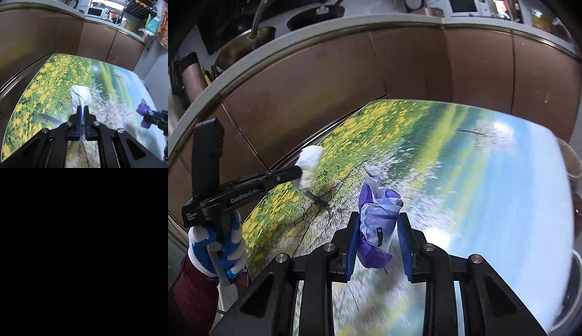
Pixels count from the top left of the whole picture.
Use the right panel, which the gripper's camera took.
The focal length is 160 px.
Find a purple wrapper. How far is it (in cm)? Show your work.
Location: (378, 224)
Endpoints: (359, 215), (397, 221)
Size in pixels = √((397 − 359)² + (221 − 215)²) = 38 px
Real size ≈ 2.7 cm
Distance from the camera = focal length × real size ÷ size in pixels = 160 × 2.7 ÷ 38 = 11.4 cm
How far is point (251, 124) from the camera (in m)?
0.362
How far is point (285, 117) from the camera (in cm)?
43.1
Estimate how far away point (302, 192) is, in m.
0.290
